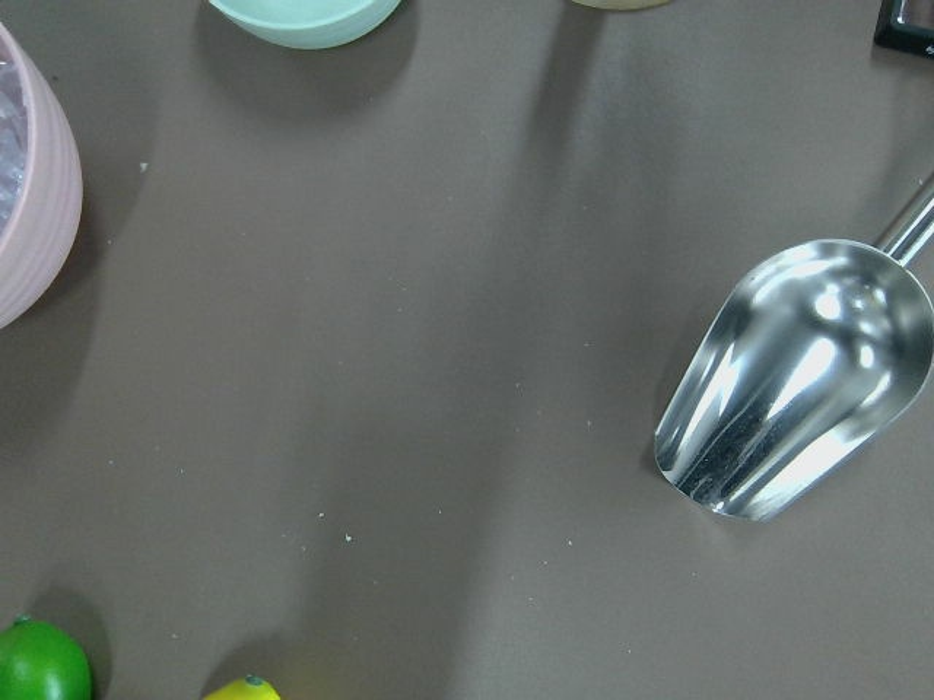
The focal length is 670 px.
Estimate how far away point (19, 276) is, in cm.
31.7
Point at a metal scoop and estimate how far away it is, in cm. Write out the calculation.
Location: (812, 358)
Edge pixels: (753, 269), (882, 427)
Size in pixels = √((882 - 753)² + (427 - 269)²) = 204 px
True size ≈ 9.7 cm
Distance from the camera = focal length · true size / size in pixels = 670 · 9.7 / 204 = 31.9 cm
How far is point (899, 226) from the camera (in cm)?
32.7
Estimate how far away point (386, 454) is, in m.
0.369
